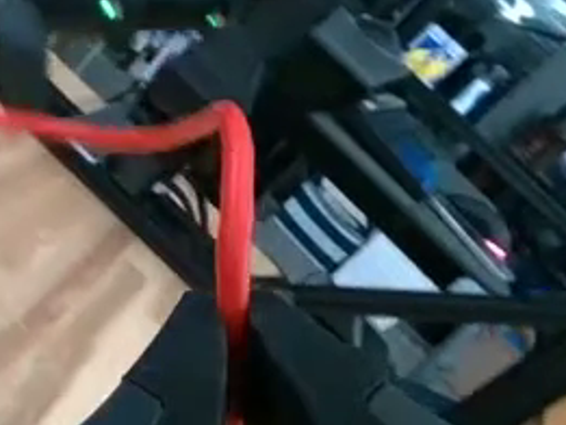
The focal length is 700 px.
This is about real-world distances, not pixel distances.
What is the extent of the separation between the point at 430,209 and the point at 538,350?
0.41 m

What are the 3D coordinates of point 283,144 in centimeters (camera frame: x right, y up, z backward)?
(-0.5, 10.0, -104.7)

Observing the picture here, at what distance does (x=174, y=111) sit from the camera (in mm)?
593

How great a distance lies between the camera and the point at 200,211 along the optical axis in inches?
27.83

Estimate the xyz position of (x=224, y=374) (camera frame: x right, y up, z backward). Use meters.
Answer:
(-0.007, -0.017, -0.076)

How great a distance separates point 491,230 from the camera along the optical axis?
3.752 ft

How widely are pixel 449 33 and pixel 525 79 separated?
1.662 feet

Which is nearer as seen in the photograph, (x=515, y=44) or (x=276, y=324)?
(x=276, y=324)

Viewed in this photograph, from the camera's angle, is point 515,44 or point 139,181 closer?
point 139,181

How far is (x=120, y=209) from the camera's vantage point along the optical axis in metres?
0.63

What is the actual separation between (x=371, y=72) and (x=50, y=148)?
57.5 centimetres

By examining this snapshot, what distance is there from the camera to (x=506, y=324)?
611 mm

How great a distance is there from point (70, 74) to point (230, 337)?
75.0 centimetres

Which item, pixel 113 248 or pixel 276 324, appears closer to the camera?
pixel 276 324

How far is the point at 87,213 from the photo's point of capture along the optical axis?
599mm

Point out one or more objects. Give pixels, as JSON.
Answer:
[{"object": "thin red wire", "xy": [35, 124]}]

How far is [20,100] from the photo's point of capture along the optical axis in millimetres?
305

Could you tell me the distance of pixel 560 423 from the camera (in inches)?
60.63
